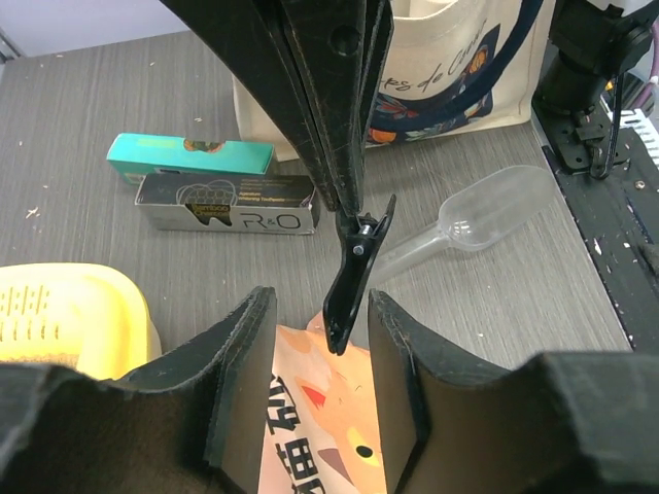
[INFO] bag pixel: (x=319, y=412)
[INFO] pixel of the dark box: (x=228, y=203)
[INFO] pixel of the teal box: (x=191, y=154)
